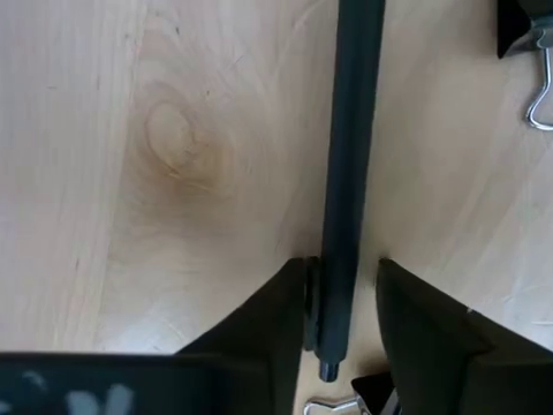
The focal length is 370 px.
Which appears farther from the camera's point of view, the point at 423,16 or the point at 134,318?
the point at 134,318

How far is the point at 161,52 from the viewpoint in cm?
8.0

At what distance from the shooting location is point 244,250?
95 mm

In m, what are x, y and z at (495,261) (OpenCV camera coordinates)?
(0.055, 0.013, 0.091)

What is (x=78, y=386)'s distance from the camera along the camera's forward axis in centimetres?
3.7

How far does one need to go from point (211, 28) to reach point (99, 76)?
2.7 cm

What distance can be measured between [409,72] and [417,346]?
0.183ft

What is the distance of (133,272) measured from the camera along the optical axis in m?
0.100

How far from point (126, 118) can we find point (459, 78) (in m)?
0.073

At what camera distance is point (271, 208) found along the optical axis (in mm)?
90

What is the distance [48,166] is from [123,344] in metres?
0.053

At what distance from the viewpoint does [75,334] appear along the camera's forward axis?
10.8 centimetres

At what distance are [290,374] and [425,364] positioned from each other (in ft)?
0.088

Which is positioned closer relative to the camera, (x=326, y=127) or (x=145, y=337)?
(x=326, y=127)

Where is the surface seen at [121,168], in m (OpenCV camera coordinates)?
(-0.037, -0.009, 0.090)

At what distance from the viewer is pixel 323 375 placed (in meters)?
0.100

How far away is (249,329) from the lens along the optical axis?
0.212ft

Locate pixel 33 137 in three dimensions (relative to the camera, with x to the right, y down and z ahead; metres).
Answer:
(-0.056, -0.016, 0.089)

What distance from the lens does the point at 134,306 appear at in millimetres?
103

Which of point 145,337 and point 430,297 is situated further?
point 145,337
